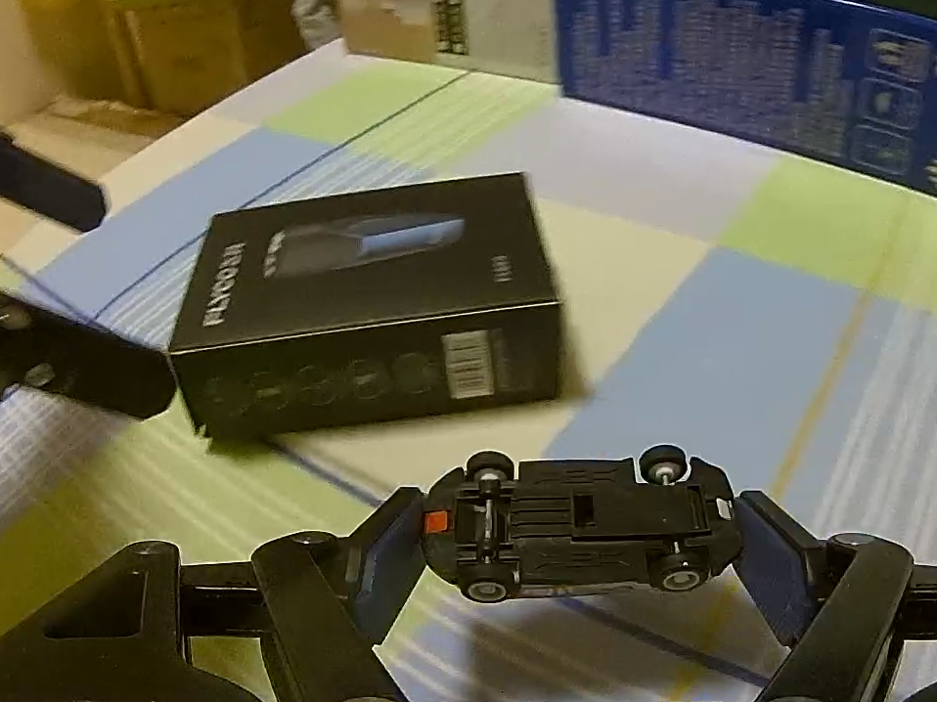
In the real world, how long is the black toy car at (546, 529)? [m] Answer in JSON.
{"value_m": 0.058}
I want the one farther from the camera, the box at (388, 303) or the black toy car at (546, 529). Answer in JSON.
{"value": "box"}
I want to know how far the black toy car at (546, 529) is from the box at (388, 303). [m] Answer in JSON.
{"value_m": 0.108}
